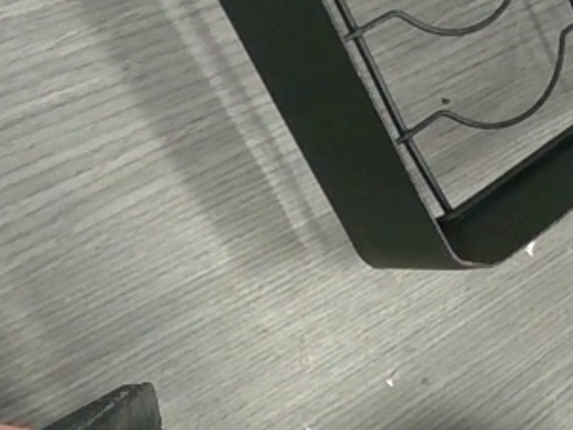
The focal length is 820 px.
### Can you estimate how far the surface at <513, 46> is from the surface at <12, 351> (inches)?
7.9 in

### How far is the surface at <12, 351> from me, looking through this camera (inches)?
9.3 in

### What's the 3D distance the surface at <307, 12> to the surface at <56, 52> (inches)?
3.2 in

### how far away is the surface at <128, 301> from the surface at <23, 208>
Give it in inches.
1.5 in

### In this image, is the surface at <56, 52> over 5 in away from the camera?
yes

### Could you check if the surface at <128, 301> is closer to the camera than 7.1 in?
no

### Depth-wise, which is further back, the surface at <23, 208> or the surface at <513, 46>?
the surface at <513, 46>

